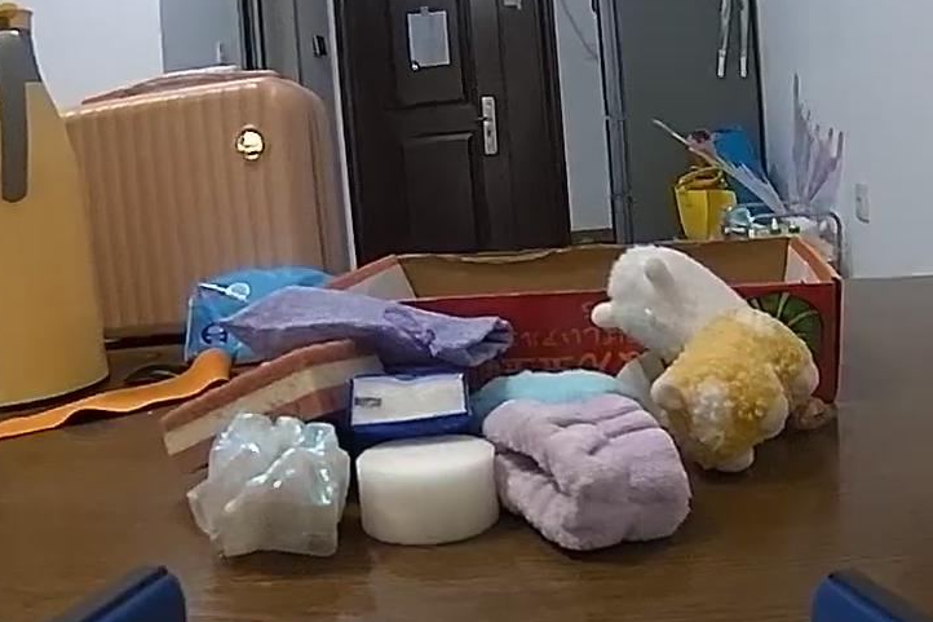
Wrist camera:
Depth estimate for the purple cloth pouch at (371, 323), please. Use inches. 18.7
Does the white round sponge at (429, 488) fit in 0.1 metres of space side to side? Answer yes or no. yes
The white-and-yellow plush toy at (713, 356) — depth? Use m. 0.438
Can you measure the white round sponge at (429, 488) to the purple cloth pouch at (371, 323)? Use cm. 11.8
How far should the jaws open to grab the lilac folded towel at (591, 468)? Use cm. 7.7
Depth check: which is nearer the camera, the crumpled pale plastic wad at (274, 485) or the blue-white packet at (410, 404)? crumpled pale plastic wad
